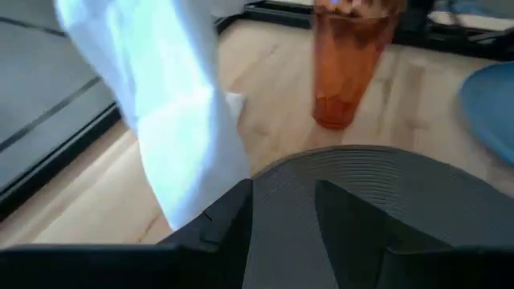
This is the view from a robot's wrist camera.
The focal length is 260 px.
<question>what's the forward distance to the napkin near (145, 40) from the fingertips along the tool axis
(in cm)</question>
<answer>about 7.2 centimetres</answer>
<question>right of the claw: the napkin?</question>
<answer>no</answer>
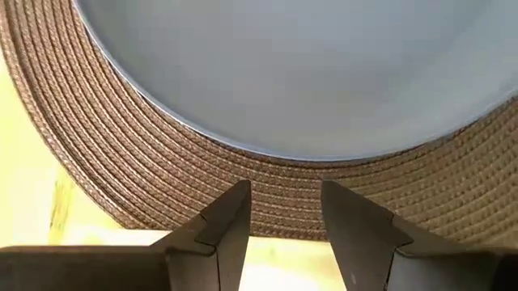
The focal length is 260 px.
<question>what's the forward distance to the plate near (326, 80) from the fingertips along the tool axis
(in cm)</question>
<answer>about 5.2 centimetres</answer>
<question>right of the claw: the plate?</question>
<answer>yes</answer>
